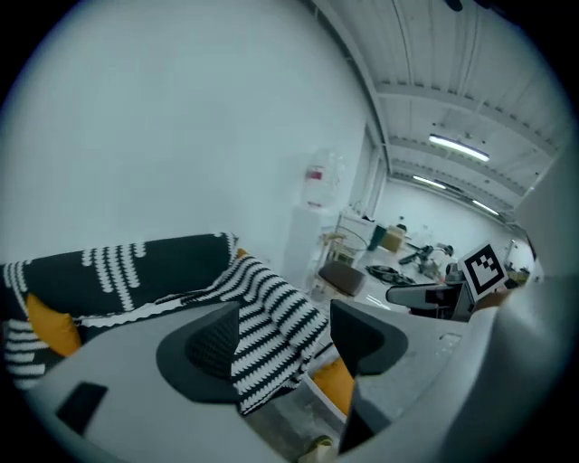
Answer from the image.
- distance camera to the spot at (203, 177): 23.1 in
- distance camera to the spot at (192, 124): 17.4 in
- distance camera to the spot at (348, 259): 84.0 in
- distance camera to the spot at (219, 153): 23.5 in
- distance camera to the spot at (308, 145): 40.5 in
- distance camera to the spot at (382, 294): 60.9 in
